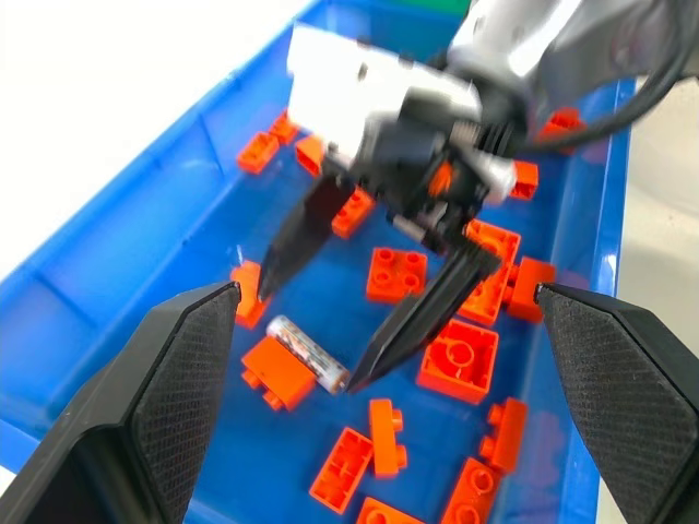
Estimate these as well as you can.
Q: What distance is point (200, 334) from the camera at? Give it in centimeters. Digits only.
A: 7.7
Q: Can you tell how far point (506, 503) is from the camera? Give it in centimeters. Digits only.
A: 16.6
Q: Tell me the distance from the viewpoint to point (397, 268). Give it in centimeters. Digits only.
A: 23.1
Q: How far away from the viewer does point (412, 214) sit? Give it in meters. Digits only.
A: 0.165
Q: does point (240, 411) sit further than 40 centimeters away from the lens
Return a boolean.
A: False
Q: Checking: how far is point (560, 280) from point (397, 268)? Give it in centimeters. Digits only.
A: 8.2
